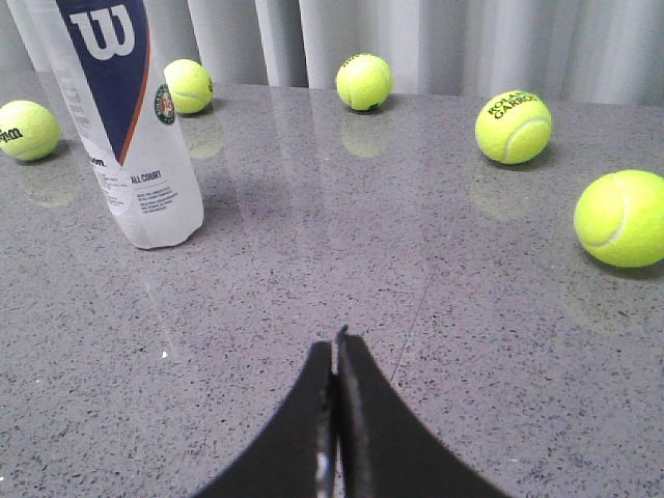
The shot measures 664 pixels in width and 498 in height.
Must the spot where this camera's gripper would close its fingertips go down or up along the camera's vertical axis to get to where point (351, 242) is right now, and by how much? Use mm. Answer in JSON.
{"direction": "up", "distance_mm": 29}

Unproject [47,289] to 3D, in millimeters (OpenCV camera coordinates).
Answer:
(-221, 40, 391)

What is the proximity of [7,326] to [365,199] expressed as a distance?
11.41 inches

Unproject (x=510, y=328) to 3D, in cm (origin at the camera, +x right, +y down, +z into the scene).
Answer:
(10.6, 5.5, 31.1)

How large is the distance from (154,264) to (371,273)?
174 millimetres

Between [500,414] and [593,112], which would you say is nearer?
[500,414]

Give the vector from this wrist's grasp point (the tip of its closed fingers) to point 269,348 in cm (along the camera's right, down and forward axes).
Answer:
(-4.2, 3.7, 20.0)

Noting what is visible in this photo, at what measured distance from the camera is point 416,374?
29.0 centimetres

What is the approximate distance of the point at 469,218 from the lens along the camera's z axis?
41.1 cm

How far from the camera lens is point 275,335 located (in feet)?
1.070

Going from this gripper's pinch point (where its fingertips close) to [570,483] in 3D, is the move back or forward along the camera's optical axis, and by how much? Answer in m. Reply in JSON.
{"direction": "forward", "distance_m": 0.114}

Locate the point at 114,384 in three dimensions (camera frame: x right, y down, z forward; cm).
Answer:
(-13.3, 8.8, 30.8)

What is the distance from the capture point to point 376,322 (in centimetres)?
32.7

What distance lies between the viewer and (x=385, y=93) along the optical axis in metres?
0.598

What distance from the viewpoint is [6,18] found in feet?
2.913

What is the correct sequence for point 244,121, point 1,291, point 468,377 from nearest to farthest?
point 468,377 < point 1,291 < point 244,121

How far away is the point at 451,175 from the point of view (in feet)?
1.541

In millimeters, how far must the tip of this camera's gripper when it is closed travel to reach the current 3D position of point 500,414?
179

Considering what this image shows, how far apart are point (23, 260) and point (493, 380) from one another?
1.257 ft

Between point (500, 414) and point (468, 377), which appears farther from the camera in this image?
point (468, 377)

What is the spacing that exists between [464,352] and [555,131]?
0.319 m

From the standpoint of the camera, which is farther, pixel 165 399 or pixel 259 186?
pixel 259 186

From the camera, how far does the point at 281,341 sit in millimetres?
320

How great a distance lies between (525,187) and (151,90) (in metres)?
0.307

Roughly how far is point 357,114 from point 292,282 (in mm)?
312

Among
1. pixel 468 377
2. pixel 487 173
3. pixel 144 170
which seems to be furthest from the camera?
pixel 487 173

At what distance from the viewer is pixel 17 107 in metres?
0.567
